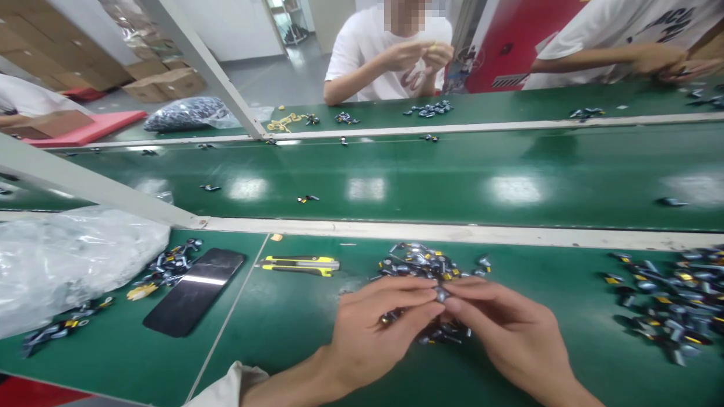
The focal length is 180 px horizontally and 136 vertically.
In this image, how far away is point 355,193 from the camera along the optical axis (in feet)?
11.881

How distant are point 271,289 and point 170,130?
1.055 metres

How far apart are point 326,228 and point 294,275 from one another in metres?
0.122

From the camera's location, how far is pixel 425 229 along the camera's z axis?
1.139ft

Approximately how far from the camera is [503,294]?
0.511 ft

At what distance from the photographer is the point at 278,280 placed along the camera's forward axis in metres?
0.295

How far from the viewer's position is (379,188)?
312.7 cm

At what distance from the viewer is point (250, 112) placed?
563 mm

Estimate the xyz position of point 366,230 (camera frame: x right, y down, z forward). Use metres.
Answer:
(0.008, 0.069, 0.352)

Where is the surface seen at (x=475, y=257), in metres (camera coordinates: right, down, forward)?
(0.188, 0.120, 0.303)

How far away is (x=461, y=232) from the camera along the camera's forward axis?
33.7cm

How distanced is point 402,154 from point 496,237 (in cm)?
176.1

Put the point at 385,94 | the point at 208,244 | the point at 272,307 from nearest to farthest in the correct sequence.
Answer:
the point at 272,307 < the point at 208,244 < the point at 385,94

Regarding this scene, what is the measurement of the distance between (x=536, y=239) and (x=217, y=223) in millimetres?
635

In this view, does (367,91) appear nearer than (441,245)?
No

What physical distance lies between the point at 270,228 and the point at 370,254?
0.727 ft

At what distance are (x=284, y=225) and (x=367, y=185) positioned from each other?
2.871 meters

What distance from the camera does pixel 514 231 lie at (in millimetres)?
330

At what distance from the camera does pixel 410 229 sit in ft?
1.150

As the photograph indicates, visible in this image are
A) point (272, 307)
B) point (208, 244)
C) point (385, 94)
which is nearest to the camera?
point (272, 307)

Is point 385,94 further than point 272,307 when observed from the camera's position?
Yes

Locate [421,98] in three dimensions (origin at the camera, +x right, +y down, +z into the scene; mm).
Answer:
(255, -603, 814)
